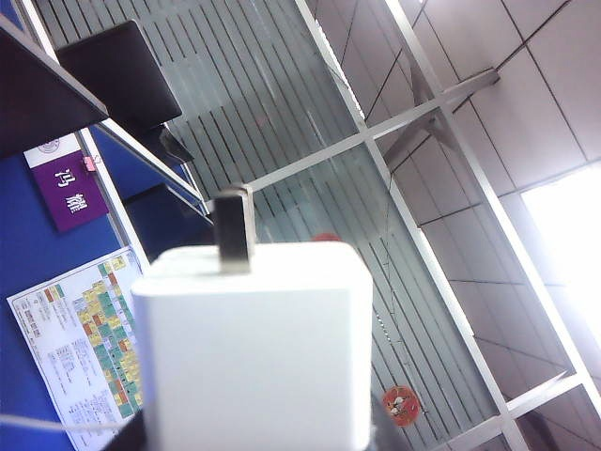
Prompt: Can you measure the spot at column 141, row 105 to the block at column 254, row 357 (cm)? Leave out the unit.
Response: 125

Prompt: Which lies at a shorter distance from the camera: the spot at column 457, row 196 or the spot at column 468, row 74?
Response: spot at column 468, row 74

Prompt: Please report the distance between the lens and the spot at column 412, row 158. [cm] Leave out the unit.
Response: 292

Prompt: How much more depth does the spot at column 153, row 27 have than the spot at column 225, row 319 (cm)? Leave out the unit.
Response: 176

